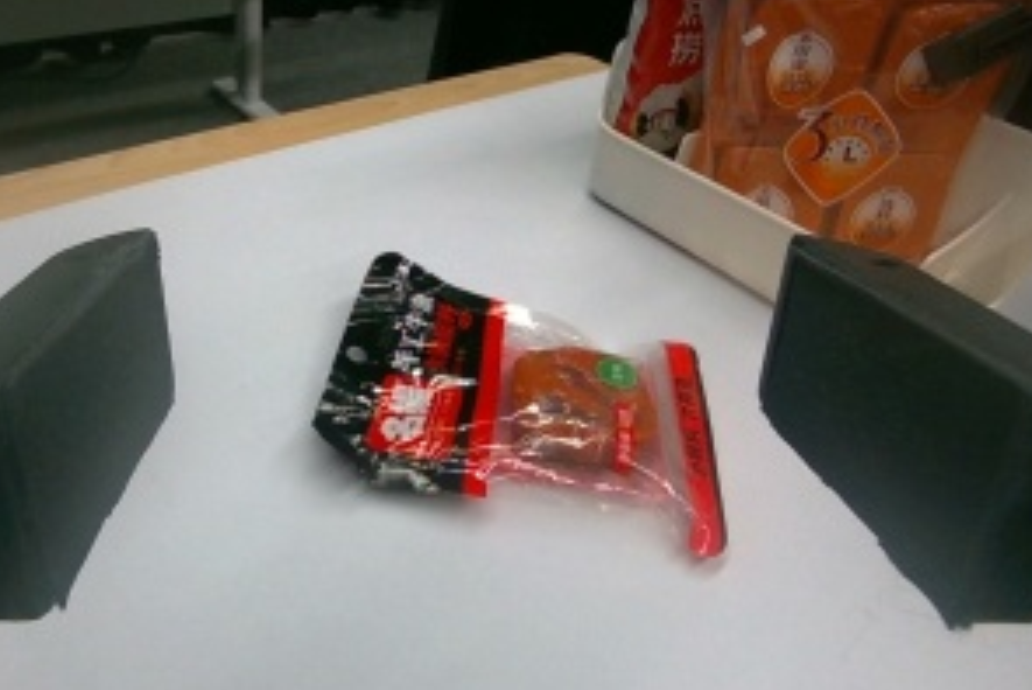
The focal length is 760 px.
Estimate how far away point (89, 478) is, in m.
0.078
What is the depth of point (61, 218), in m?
0.381
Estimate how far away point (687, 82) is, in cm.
41.8
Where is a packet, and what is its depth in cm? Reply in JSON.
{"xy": [477, 401], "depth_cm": 30.0}
